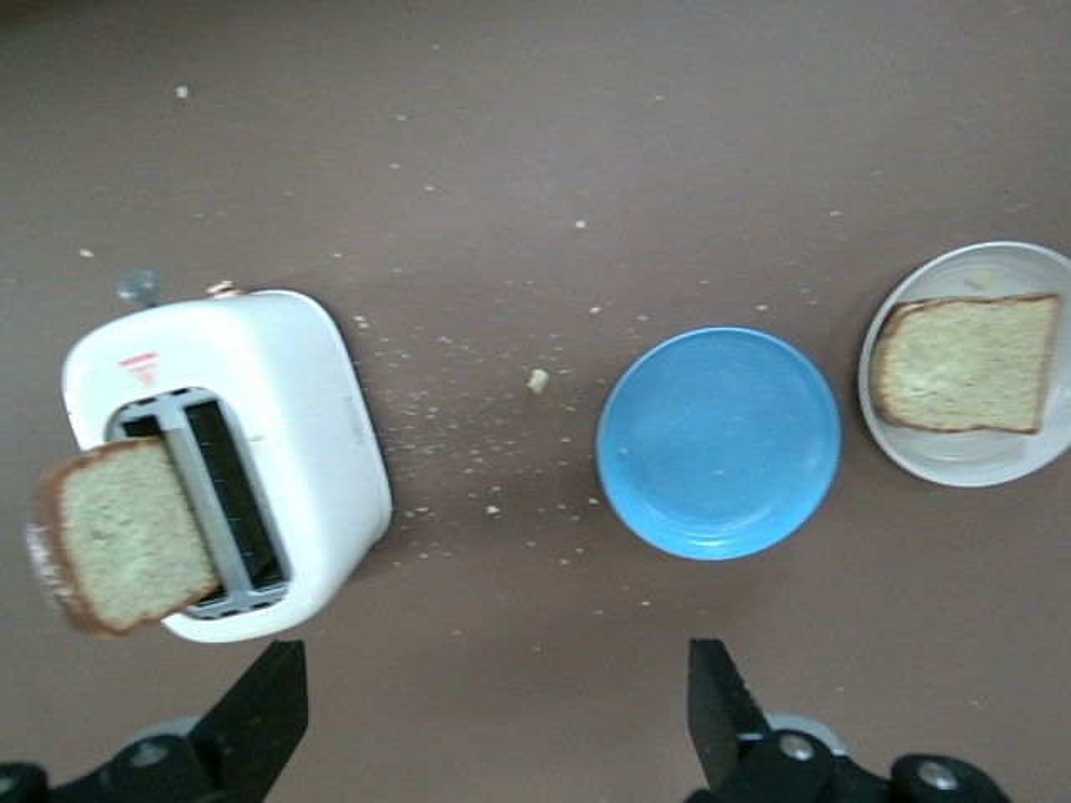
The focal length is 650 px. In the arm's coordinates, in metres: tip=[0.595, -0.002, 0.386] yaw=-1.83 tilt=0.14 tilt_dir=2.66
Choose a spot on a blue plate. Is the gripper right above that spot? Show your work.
Blue plate: pixel (720, 430)
Spot straight below the gripper: (543, 376)
Gap right in the picture ≈ 0.148 m
Gap up in the picture ≈ -0.048 m
Picture right, in the arm's axes = (cos(yaw), sin(yaw)) = (cos(-1.83), sin(-1.83)) = (-0.256, -0.967)
Picture up, in the arm's axes = (-sin(yaw), cos(yaw)) = (0.967, -0.256)
Move = gap right × picture right + gap up × picture up = 0.148 × (-0.256, -0.967) + (-0.048) × (0.967, -0.256) = (-0.084, -0.131) m
Target = tip + move = (0.595, -0.002) + (-0.084, -0.131) = (0.511, -0.133) m
Distance to move = √((-0.084)² + (-0.131)²) = 0.156 m
Lined up (within 0.02 m)? 0.156 ≥ 0.02, so no
